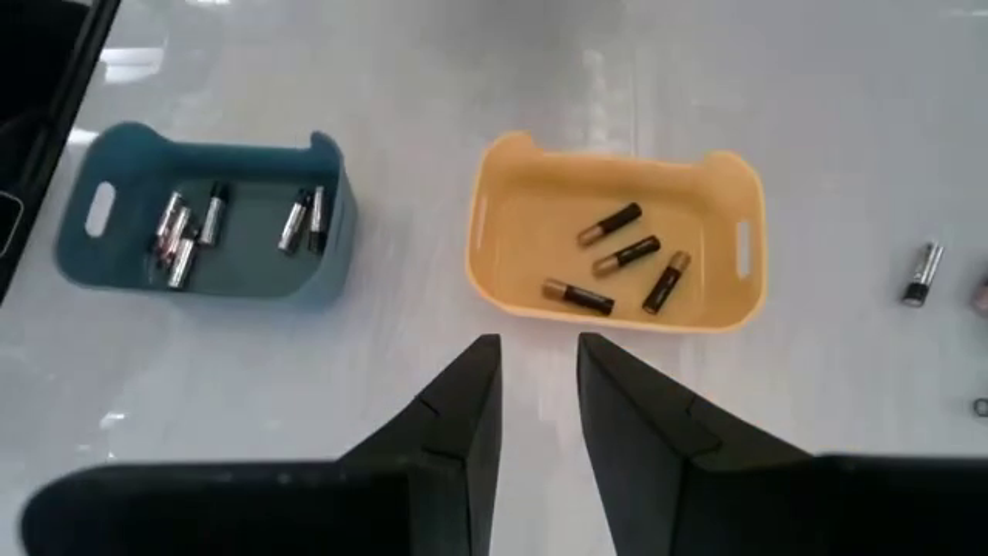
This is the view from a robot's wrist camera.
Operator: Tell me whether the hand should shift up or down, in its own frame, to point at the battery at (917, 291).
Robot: down
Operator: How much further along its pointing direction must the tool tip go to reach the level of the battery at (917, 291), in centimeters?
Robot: approx. 18.2 cm
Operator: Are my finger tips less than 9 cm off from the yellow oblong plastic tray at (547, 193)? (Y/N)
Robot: N
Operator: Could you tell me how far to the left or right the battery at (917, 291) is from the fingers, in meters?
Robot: right: 0.244 m
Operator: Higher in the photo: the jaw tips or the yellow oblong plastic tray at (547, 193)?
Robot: the yellow oblong plastic tray at (547, 193)
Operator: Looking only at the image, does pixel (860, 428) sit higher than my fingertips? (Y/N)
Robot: N
